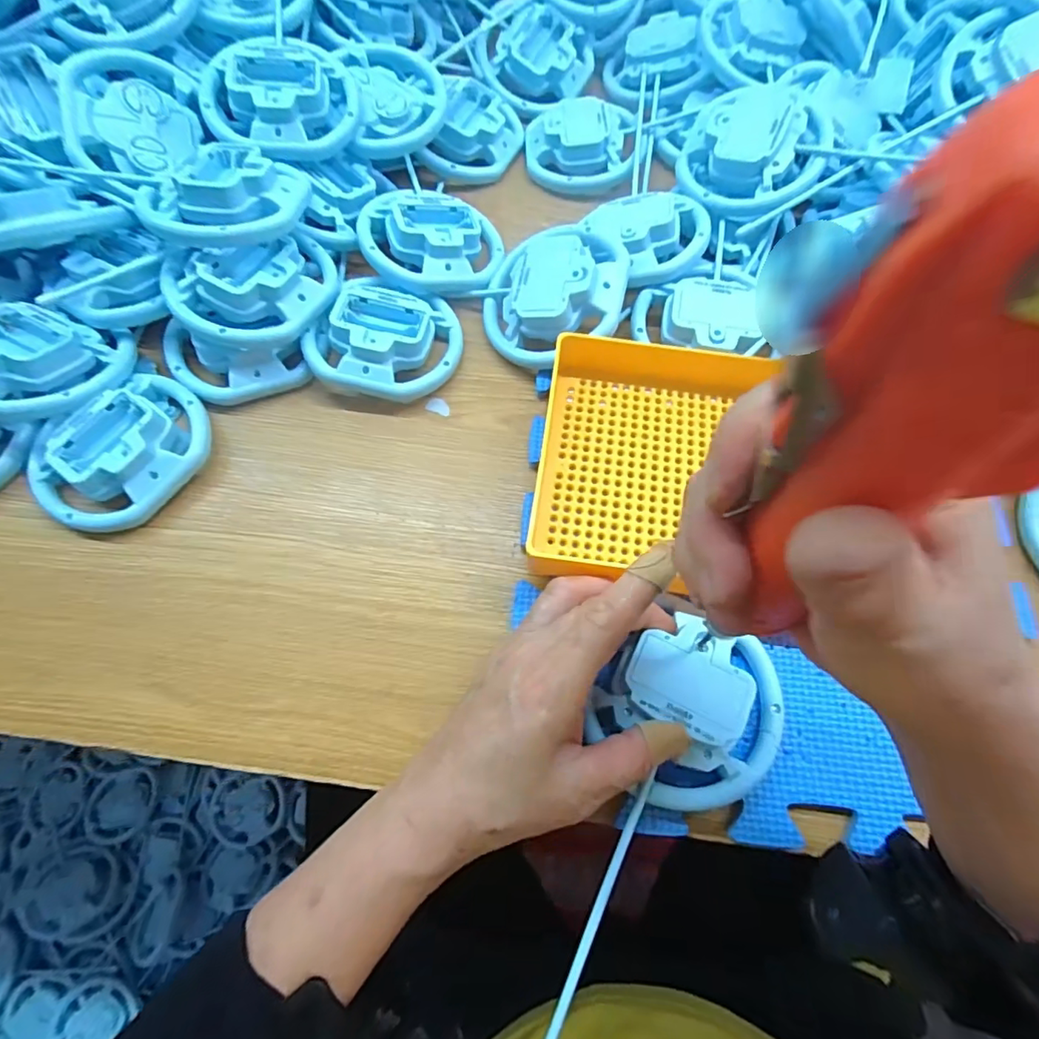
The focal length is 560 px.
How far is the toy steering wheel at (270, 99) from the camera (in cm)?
39.3
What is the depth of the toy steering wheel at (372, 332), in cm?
36.8
